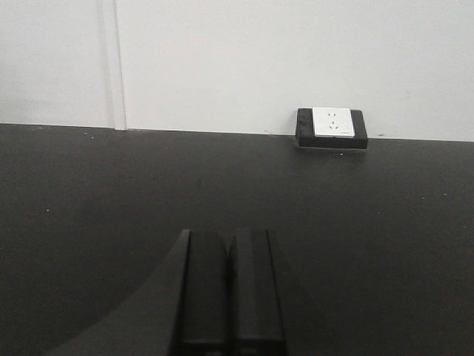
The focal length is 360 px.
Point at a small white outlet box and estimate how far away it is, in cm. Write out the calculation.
Location: (331, 122)
Opposite edges: (313, 122), (352, 122)
Apparent size = 352 - 313 = 39 px
Physical size ≈ 8.6 cm
Depth = focal length × physical size / apparent size = 360 × 8.6 / 39 = 79.4 cm
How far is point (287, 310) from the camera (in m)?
0.081
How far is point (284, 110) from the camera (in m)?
0.856
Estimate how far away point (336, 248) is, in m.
0.442
